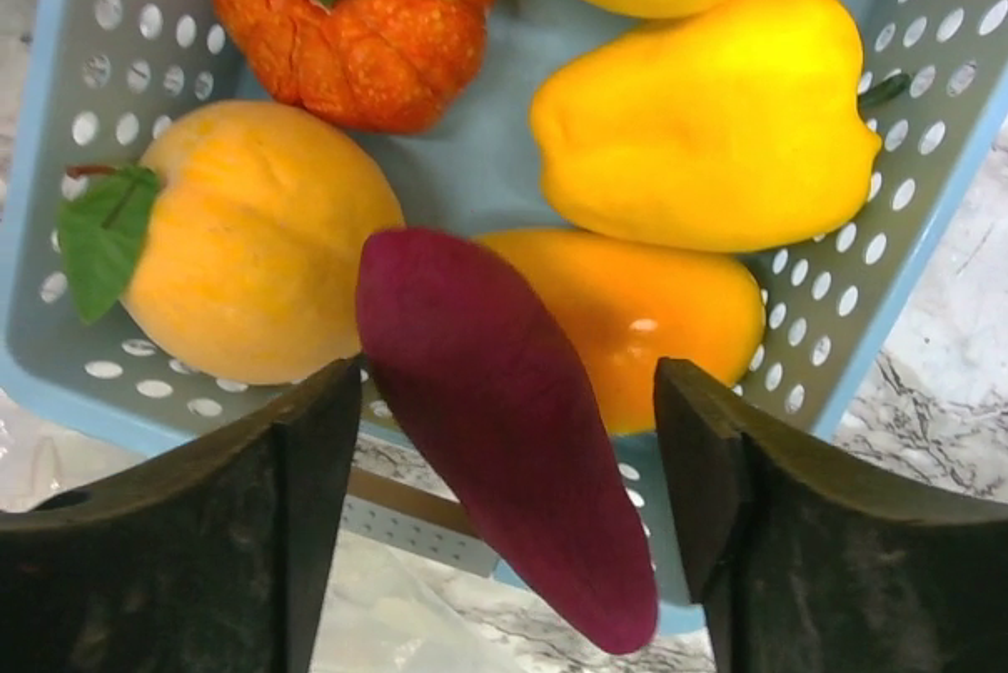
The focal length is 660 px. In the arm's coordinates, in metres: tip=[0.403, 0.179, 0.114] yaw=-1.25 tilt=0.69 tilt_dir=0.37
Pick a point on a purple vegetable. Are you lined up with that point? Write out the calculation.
Purple vegetable: pixel (501, 428)
Spot straight below the gripper: (507, 369)
Gap right in the image ~ 0.000 m
Gap up in the image ~ -0.005 m
Image right, in the arm's axes = (cos(yaw), sin(yaw)) = (cos(-1.25), sin(-1.25)) = (0.315, -0.949)
Image up, in the arm's axes = (-sin(yaw), cos(yaw)) = (0.949, 0.315)
Move = gap right * image right + gap up * image up = 0.000 * (0.315, -0.949) + (-0.005) * (0.949, 0.315) = (-0.005, -0.002) m
Target = tip + move = (0.403, 0.179) + (-0.005, -0.002) = (0.398, 0.177) m
Distance to move = sqrt((-0.005)**2 + (-0.002)**2) = 0.005 m
Lined up (within 0.02 m)? 0.005 < 0.02, so yes
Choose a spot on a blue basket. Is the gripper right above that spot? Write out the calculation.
Blue basket: pixel (930, 227)
Spot straight below the gripper: (507, 369)
Gap right in the image ~ 0.098 m
Gap up in the image ~ 0.031 m
Image right, in the arm's axes = (cos(yaw), sin(yaw)) = (cos(-1.25), sin(-1.25)) = (0.315, -0.949)
Image up, in the arm's axes = (-sin(yaw), cos(yaw)) = (0.949, 0.315)
Move = gap right * image right + gap up * image up = 0.098 * (0.315, -0.949) + 0.031 * (0.949, 0.315) = (0.060, -0.083) m
Target = tip + move = (0.403, 0.179) + (0.060, -0.083) = (0.463, 0.096) m
Distance to move = sqrt(0.060**2 + (-0.083)**2) = 0.102 m
Lined up (within 0.02 m)? 0.102 >= 0.02, so no
